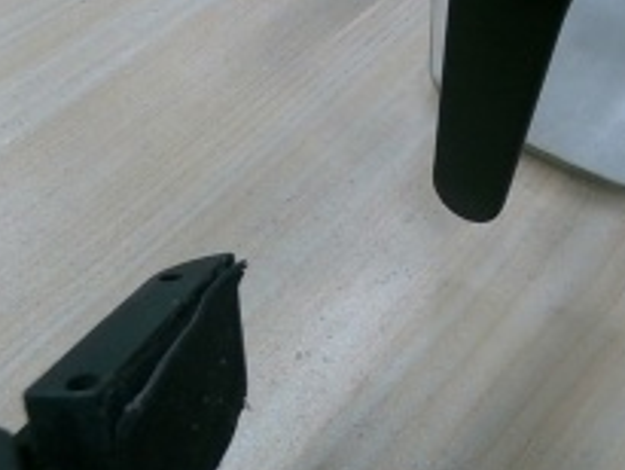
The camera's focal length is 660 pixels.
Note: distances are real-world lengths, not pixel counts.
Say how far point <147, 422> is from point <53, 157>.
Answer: 0.122 meters
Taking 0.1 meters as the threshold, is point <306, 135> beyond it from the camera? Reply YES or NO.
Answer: YES
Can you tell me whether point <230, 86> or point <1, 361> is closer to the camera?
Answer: point <1, 361>
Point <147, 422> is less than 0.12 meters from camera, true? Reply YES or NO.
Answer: YES
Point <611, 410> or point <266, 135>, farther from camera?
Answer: point <266, 135>
